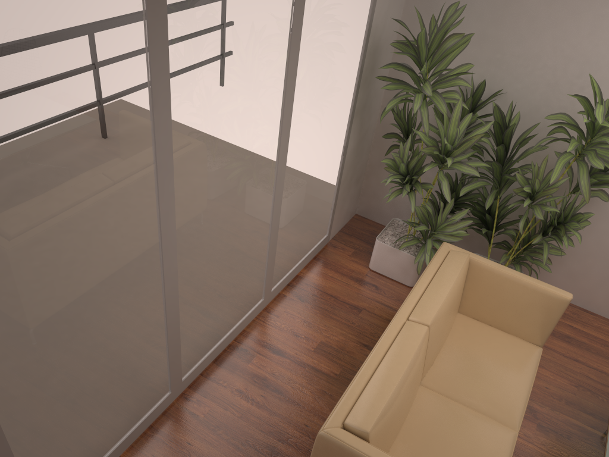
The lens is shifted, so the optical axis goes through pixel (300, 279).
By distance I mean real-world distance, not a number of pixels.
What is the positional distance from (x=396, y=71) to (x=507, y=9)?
899 millimetres

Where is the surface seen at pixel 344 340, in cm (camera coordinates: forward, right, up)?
(382, 31, -44)

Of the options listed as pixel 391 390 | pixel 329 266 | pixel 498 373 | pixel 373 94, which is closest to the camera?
pixel 391 390

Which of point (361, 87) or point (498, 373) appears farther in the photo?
point (361, 87)

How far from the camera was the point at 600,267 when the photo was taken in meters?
4.18

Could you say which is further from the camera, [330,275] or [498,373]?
[330,275]

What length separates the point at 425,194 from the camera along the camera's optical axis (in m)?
4.62

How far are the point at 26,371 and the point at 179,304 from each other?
0.93m

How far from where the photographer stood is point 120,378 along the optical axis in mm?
2599

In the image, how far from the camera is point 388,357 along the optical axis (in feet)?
8.68

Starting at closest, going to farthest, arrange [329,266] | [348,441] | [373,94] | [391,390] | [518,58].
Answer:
[348,441] < [391,390] < [518,58] < [373,94] < [329,266]

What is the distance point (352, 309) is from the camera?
13.4ft

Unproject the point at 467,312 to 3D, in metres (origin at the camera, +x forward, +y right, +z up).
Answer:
(3.59, 1.14, -0.23)

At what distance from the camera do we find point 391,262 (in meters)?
4.32

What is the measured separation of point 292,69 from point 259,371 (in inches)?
74.3

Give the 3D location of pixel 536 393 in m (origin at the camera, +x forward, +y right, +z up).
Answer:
(3.66, 1.65, -0.80)

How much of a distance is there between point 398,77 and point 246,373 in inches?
103

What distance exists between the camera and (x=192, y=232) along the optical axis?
263 centimetres

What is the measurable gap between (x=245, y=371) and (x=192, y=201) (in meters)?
1.40

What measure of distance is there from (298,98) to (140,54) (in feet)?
4.38

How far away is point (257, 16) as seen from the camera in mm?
2343

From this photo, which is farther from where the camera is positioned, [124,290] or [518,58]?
[518,58]

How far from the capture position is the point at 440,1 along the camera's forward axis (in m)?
3.76
